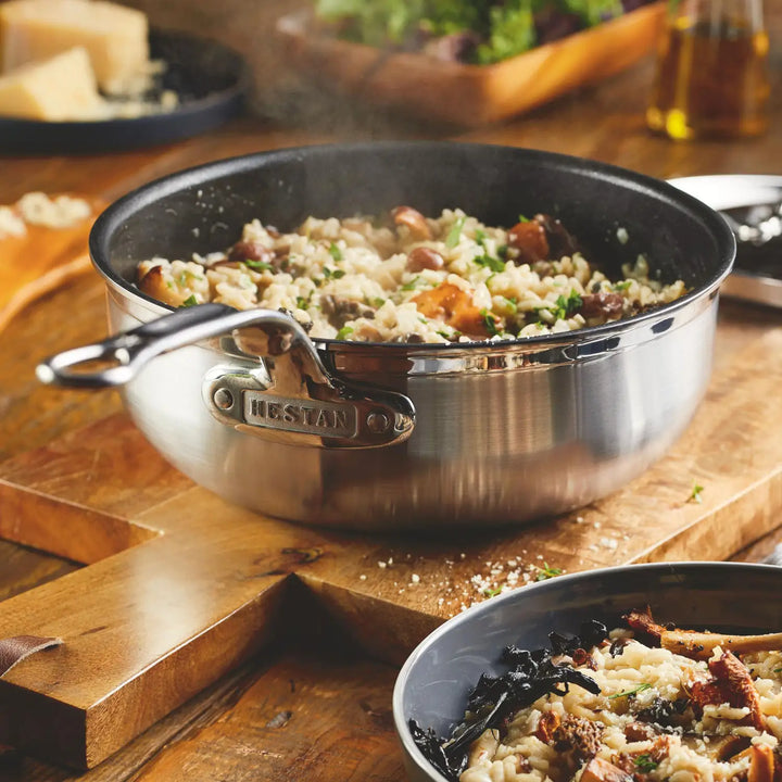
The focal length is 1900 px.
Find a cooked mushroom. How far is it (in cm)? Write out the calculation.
Position in the image: (454, 310)
Endpoints: (418, 293), (497, 329)
Apparent span = √((497 - 418)² + (329 - 293)²) = 87 px
Physical span ≈ 3.8 cm
Depth = focal length · physical span / apparent span = 1900 · 3.8 / 87 = 83.0 cm
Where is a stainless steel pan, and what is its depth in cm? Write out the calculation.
Position in the image: (408, 392)
Endpoints: (39, 370), (713, 338)
Apparent span = √((713 - 39)² + (370 - 338)²) = 675 px
Physical span ≈ 27.6 cm
Depth = focal length · physical span / apparent span = 1900 · 27.6 / 675 = 77.7 cm
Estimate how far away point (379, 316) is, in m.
0.827
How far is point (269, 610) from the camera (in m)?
0.777
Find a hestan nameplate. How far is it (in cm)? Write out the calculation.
Position in the image: (300, 415)
Endpoints: (244, 406), (355, 424)
Apparent span = √((355 - 244)² + (424 - 406)²) = 112 px
Physical span ≈ 4.4 cm
Depth = focal length · physical span / apparent span = 1900 · 4.4 / 112 = 74.6 cm
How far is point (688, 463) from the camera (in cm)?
87.2
